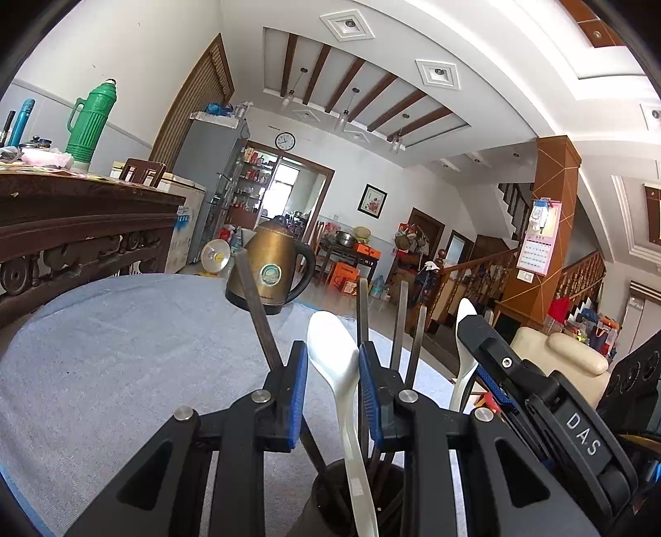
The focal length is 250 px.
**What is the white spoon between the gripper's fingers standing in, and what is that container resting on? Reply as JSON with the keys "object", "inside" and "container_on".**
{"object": "white spoon", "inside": "dark cup", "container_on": "table"}

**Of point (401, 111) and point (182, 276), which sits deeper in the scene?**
Point (401, 111)

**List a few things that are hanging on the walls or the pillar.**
a round clock, a framed picture, a calendar

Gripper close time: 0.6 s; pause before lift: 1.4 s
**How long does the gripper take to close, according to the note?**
0.6 s

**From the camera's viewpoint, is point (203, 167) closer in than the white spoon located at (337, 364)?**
Nope

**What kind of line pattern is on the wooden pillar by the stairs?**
crisscrossing diagonal lines

